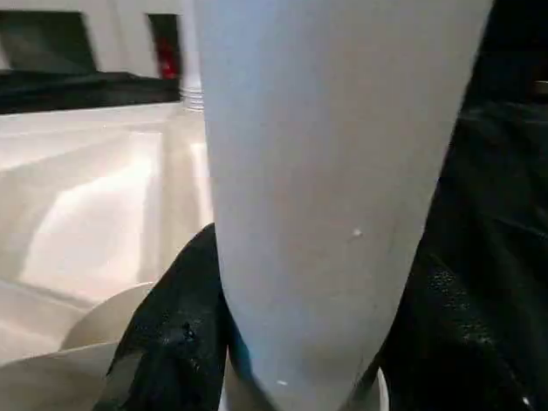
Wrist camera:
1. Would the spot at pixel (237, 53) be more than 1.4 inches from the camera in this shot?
Yes.
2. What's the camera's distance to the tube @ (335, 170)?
2.0 inches.
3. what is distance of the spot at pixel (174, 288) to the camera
2.7 inches.
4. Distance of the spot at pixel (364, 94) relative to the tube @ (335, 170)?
0.4 inches.
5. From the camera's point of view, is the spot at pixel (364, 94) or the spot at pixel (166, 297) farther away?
The spot at pixel (166, 297).
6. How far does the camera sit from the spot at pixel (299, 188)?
2.1 inches.
